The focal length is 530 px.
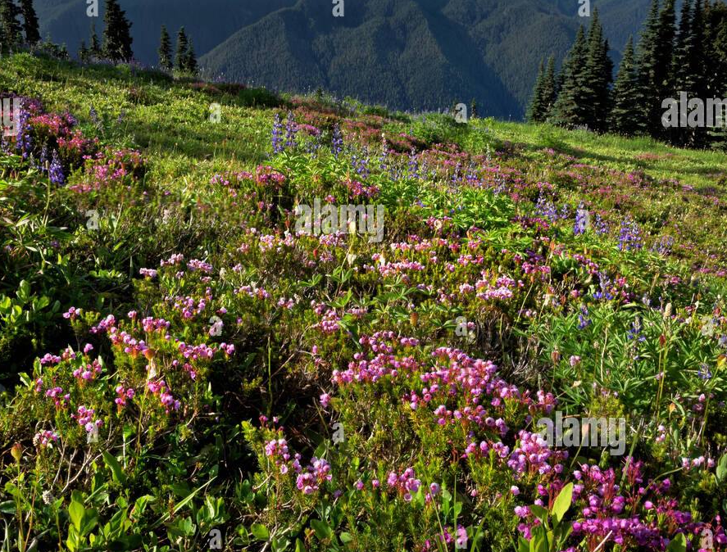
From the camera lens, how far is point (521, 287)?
5.35 metres

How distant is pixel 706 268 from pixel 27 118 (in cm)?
1142

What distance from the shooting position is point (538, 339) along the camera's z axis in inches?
175

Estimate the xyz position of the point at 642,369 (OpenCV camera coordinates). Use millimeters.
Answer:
(1837, 615, 3635)

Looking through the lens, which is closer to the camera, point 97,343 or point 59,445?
point 59,445

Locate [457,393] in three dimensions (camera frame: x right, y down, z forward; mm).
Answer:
(580, 727, 3371)

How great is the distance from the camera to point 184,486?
266 cm

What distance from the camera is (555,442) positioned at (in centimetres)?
311

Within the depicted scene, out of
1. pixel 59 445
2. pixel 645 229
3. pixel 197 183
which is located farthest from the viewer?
pixel 645 229

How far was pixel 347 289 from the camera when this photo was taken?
16.9 ft

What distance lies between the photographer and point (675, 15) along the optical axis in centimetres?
5231

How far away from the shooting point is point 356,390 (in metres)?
3.45

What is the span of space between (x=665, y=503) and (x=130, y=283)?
4.18m

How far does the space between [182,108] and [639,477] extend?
14.4 metres

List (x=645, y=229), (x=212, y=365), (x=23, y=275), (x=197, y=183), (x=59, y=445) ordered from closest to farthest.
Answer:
(x=59, y=445) → (x=212, y=365) → (x=23, y=275) → (x=197, y=183) → (x=645, y=229)

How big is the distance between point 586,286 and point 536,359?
2146 mm

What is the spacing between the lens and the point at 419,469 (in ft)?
9.09

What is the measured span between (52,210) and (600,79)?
58.6 metres

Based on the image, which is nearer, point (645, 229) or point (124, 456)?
point (124, 456)

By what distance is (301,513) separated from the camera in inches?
104

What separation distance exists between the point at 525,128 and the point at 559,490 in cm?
2787

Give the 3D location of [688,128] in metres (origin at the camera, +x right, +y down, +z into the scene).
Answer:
(28.51, -13.01, 48.00)
